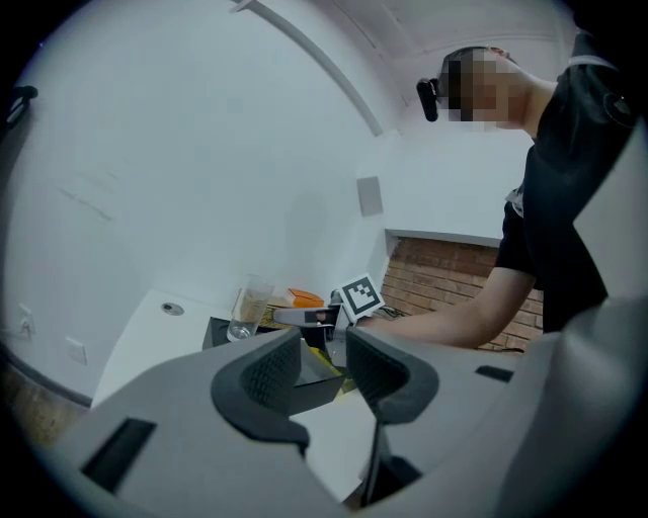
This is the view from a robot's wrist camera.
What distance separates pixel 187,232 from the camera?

roughly 38.3 centimeters

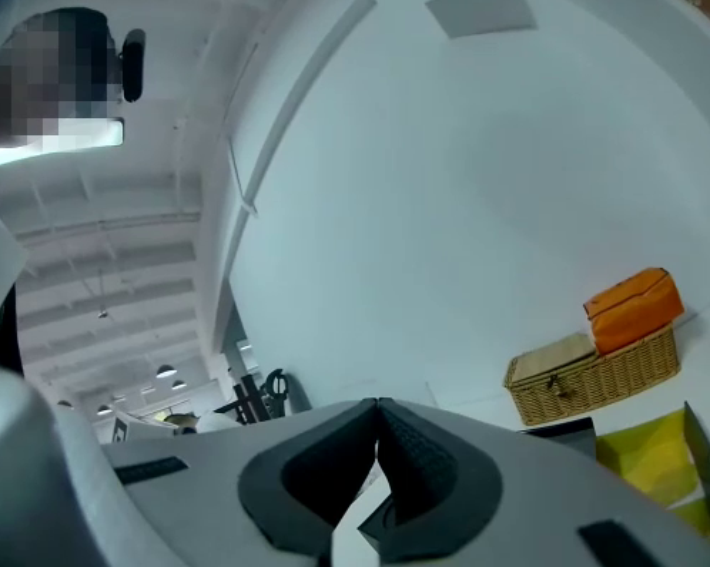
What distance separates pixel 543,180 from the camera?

roughly 30.8 centimeters

